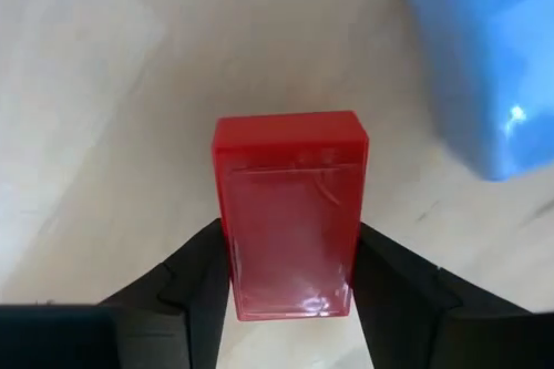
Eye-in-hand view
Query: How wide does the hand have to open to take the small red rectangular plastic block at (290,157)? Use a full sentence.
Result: The real width of the small red rectangular plastic block at (290,157) is roughly 34mm.
